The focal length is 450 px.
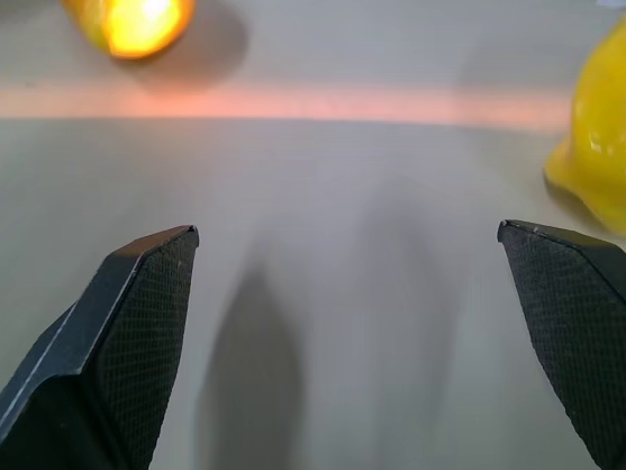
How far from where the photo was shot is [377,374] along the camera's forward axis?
0.372ft

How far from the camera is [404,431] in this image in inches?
4.15

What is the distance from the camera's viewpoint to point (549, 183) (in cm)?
15.6

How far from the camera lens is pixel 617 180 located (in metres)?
0.13

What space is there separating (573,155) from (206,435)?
5.15 inches

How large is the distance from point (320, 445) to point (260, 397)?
0.02 metres

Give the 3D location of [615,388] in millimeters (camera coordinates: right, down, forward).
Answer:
(45, 23, 66)

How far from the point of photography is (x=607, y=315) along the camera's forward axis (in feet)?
0.22

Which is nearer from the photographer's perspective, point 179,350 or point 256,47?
point 179,350

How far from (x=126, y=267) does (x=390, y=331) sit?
7.4 cm

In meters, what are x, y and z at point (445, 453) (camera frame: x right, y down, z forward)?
(0.030, 0.050, 0.102)

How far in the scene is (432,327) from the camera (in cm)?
12.1

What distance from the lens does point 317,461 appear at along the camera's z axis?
0.10m

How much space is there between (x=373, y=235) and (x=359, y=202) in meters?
0.01

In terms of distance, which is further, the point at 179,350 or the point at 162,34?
the point at 162,34

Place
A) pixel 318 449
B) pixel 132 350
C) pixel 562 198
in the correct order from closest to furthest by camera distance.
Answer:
pixel 132 350
pixel 318 449
pixel 562 198

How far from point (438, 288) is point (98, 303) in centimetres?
9.2

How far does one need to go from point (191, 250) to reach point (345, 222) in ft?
0.19

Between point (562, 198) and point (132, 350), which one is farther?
point (562, 198)

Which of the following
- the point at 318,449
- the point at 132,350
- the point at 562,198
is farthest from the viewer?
the point at 562,198

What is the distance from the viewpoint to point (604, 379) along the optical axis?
2.69 inches

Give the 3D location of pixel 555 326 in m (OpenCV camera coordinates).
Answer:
(0.044, 0.017, 0.081)

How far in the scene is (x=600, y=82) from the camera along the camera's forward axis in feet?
0.44
